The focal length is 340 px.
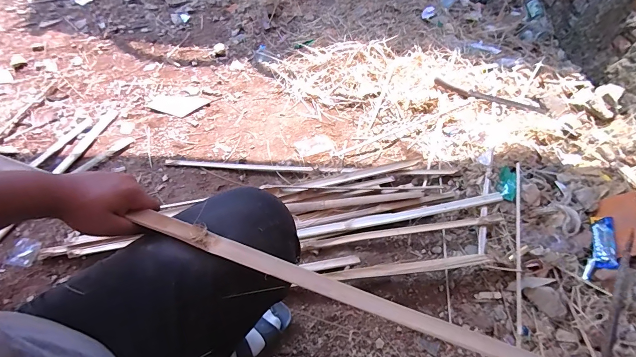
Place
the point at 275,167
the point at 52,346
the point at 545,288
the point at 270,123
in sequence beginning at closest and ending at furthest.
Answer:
the point at 52,346, the point at 545,288, the point at 275,167, the point at 270,123

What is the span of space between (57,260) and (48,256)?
23 mm

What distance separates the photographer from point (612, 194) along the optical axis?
99.5 cm

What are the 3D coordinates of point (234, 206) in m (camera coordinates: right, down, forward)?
(-0.116, 0.039, 0.468)

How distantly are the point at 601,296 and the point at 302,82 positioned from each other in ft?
3.564

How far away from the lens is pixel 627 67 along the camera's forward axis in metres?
1.266

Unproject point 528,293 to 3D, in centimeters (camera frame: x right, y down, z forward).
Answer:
(52.7, 28.7, 84.6)

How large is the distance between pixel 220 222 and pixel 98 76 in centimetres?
112.7

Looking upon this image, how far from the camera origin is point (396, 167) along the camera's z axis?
104.5 centimetres

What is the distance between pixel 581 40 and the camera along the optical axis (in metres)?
1.445

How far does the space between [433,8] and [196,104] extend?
3.987 feet

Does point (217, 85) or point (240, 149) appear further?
point (217, 85)

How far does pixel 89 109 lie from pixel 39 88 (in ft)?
0.727

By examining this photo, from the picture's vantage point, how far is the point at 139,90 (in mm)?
1202

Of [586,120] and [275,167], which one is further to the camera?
[586,120]

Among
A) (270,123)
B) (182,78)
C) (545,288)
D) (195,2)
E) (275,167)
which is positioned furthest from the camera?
(195,2)

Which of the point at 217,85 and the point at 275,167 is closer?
the point at 275,167

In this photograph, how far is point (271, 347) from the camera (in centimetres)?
73.8

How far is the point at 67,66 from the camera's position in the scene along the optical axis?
125.5cm

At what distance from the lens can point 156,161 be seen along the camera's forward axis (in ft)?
3.330

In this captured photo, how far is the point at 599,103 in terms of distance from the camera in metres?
1.249

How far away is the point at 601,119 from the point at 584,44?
427 mm

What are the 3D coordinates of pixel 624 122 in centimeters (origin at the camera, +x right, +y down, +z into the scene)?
(109.7, -20.0, 121.3)
